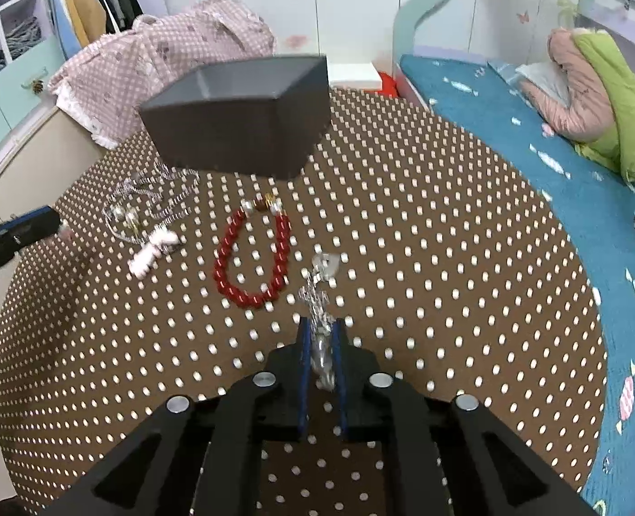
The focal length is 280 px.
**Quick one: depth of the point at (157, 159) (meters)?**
0.246 m

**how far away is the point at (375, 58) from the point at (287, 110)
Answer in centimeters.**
140.2 cm

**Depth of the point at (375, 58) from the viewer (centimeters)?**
114.9 cm

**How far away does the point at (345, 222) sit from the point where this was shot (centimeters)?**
17.7 cm

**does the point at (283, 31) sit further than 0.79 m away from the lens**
yes

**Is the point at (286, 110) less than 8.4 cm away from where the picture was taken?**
no

